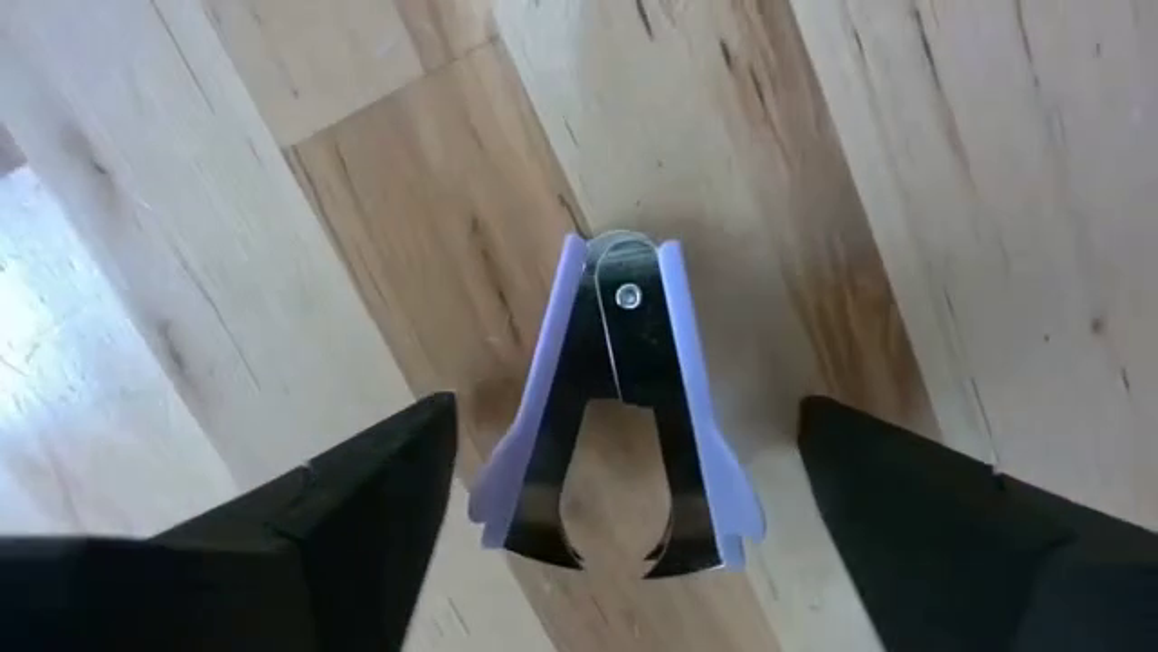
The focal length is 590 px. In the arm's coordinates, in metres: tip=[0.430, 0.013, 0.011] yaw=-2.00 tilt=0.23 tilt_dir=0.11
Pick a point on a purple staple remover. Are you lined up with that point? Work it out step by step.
Purple staple remover: pixel (617, 350)
Spot straight below the gripper: (637, 431)
Offset right in the picture ≈ -0.003 m
Offset up in the picture ≈ 0.018 m
Picture right, in the arm's axes = (cos(yaw), sin(yaw)) = (cos(-2.00), sin(-2.00)) = (-0.416, -0.909)
Picture up, in the arm's axes = (-sin(yaw), cos(yaw)) = (0.909, -0.416)
Move = offset right × picture right + offset up × picture up = -0.003 × (-0.416, -0.909) + 0.018 × (0.909, -0.416) = (0.018, -0.005) m
Target = tip + move = (0.430, 0.013) + (0.018, -0.005) = (0.448, 0.008) m
Length of the move = √(0.018² + (-0.005)²) = 0.019 m
Lined up (within 0.02 m)? 0.019 < 0.02, so yes
